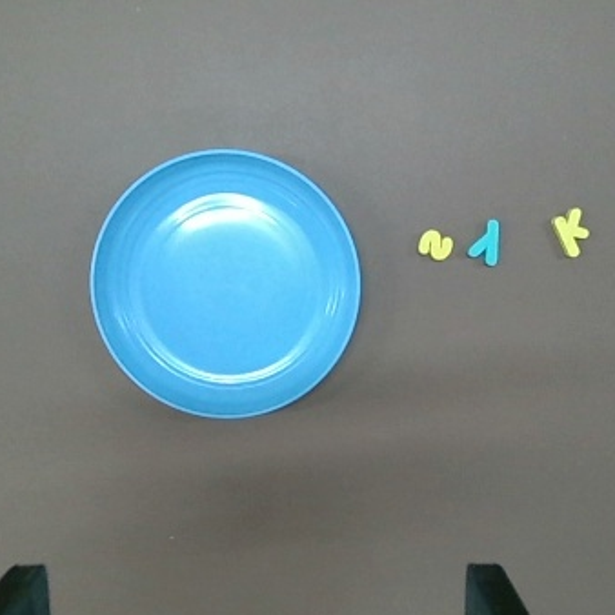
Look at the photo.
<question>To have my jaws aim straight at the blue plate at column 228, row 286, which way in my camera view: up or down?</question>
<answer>up</answer>
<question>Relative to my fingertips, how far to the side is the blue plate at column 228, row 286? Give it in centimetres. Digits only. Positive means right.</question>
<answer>-4.8</answer>
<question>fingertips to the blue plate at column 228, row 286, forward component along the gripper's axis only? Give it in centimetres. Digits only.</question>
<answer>37.6</answer>
